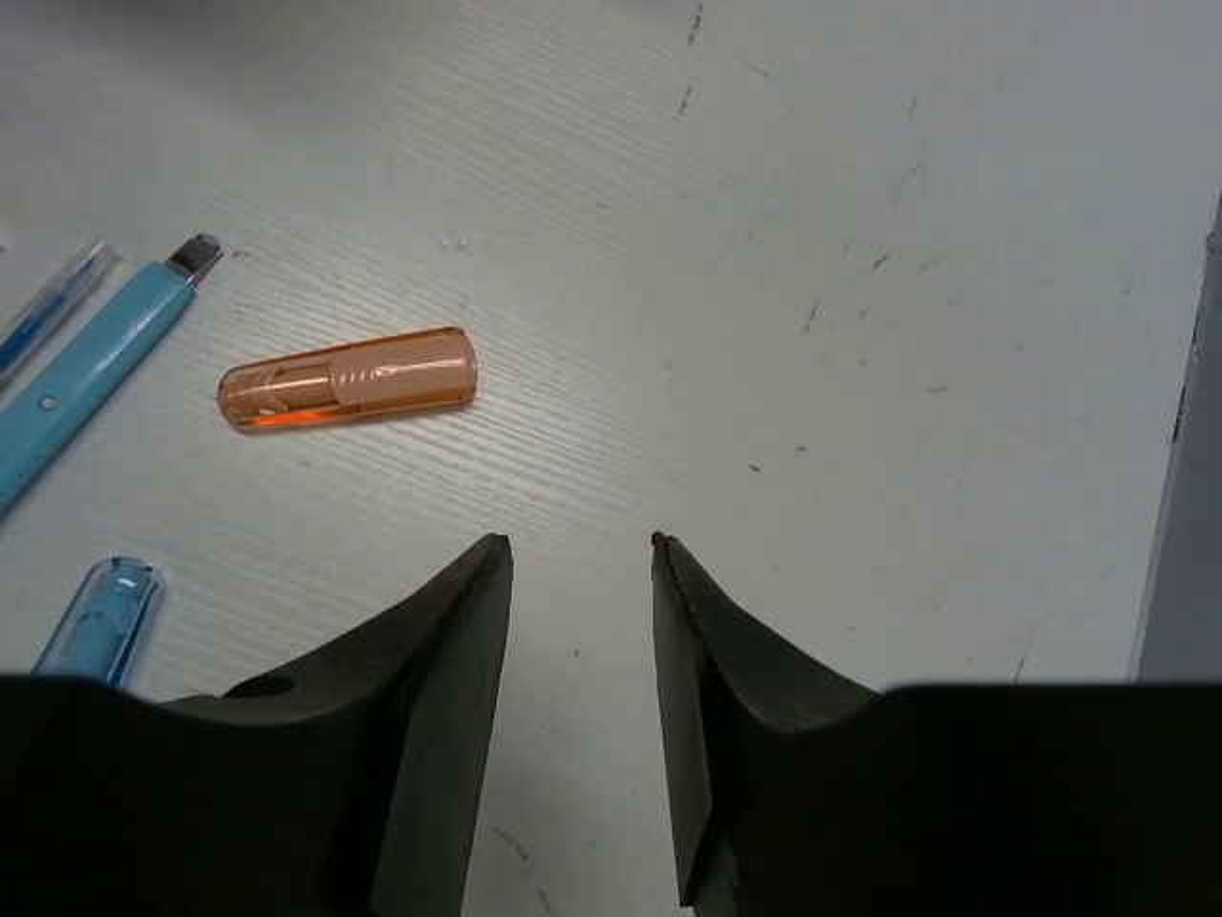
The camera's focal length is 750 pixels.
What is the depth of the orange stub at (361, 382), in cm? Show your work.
Actual span: about 8.5 cm
Endpoints: (220, 406), (477, 363)
Span in the image = sqrt((477 - 220)^2 + (406 - 363)^2) = 261 px
Depth = focal length * actual span / span in the image = 750 * 8.5 / 261 = 24.4 cm
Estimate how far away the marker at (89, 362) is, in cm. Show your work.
Actual span: about 2.0 cm
Endpoints: (67, 342), (117, 386)
Span in the image = sqrt((117 - 67)^2 + (386 - 342)^2) = 67 px
Depth = focal length * actual span / span in the image = 750 * 2.0 / 67 = 22.4 cm
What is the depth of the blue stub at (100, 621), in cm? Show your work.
Actual span: about 2.4 cm
Endpoints: (67, 608), (141, 638)
Span in the image = sqrt((141 - 67)^2 + (638 - 608)^2) = 80 px
Depth = focal length * actual span / span in the image = 750 * 2.4 / 80 = 22.5 cm
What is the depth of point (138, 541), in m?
0.24
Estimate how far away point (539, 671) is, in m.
0.26
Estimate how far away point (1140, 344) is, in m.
0.35
